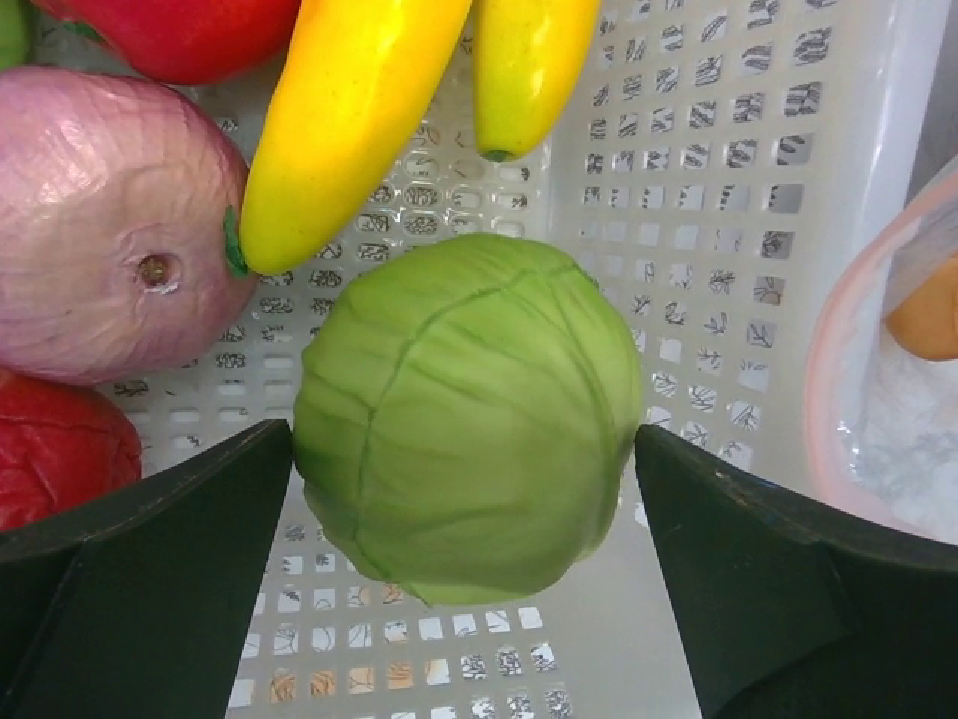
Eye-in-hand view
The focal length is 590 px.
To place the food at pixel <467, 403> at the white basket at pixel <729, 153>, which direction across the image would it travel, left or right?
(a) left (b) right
b
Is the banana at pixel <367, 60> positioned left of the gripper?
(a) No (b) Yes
b
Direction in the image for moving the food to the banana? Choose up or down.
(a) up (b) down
a
